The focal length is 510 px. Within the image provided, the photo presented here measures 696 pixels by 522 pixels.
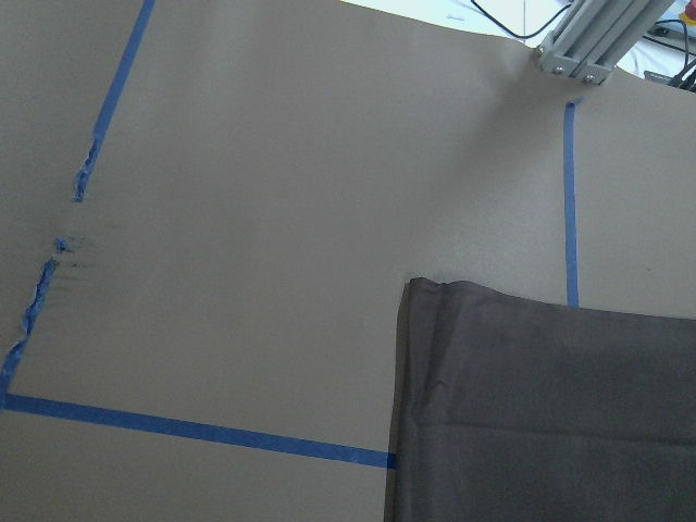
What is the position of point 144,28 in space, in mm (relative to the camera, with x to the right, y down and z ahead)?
(-177, -203, 436)

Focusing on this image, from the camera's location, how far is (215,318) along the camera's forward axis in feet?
1.191

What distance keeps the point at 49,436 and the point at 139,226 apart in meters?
0.152

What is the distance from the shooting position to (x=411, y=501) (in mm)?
341

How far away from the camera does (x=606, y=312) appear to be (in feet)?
1.374

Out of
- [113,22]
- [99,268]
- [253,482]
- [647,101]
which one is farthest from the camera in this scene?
[647,101]

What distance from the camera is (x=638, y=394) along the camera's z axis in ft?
1.306

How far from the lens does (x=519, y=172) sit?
45.2 cm

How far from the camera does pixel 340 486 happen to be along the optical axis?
0.338 metres

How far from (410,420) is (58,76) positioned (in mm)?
385

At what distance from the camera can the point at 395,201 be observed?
1.379ft

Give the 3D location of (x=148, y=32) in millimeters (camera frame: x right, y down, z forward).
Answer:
(-173, -200, 435)

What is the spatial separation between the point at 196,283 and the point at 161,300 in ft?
0.088

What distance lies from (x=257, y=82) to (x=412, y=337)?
254mm

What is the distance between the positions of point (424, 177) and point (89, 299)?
0.277 meters

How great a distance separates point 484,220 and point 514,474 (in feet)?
0.655

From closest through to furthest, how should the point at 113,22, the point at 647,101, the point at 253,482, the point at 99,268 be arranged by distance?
the point at 253,482 < the point at 99,268 < the point at 113,22 < the point at 647,101

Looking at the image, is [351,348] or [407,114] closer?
[351,348]

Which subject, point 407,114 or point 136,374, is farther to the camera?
point 407,114

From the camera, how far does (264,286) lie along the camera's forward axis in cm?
37.7

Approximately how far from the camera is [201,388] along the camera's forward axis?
34.5 centimetres

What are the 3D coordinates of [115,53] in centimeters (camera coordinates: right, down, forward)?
(-19.5, -17.6, 42.3)

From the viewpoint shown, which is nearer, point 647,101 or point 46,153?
point 46,153
